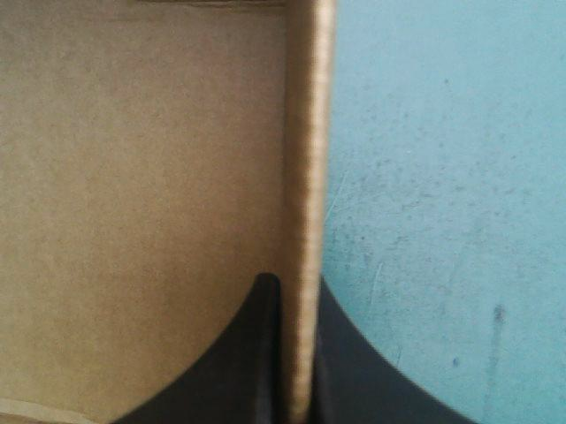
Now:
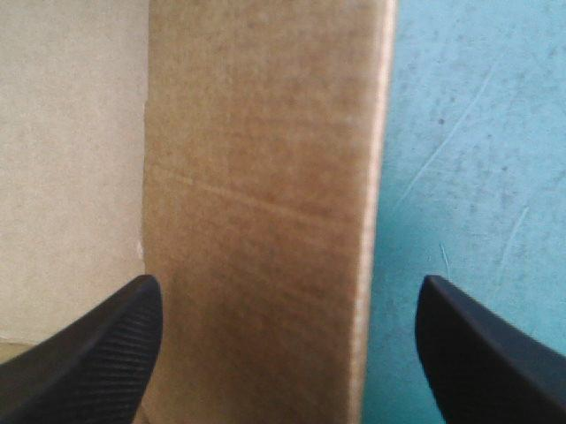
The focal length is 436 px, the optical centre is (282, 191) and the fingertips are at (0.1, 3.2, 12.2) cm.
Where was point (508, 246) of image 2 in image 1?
[373, 290]
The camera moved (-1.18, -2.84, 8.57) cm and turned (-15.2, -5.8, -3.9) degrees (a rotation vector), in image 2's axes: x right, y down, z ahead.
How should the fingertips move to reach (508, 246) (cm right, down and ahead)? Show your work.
In image 1: (373, 290)
Lens distortion: small
Corrected for the turn = (373, 290) rotated by (15.2, 5.8, 3.9) degrees = (414, 181)
Disparity in x = 414 - 508 = -94 px
Pixels from centre = 414 - 282 = 132 px
Depth = (focal length * move right - pixels from centre * move ahead) / disparity = (436 * (-1.18) - 132 * 8.57) / (-94) = (-514.48 - 1131.24) / (-94) = -1645.72 / (-94) = 17.5 cm
Right of the camera = (x - centre x) * depth / focal length = (508 - 282) * 17.5 / 436 = 9.1 cm
Down from the camera = (y - centre y) * depth / focal length = (246 - 191) * 17.5 / 436 = 2.2 cm
Offset = (right, down, depth) - fingertips = (9.1, 2.2, 17.5) - (0.1, 3.2, 12.2) = (9.0, -1.0, 5.3) cm
Between the fingers? no
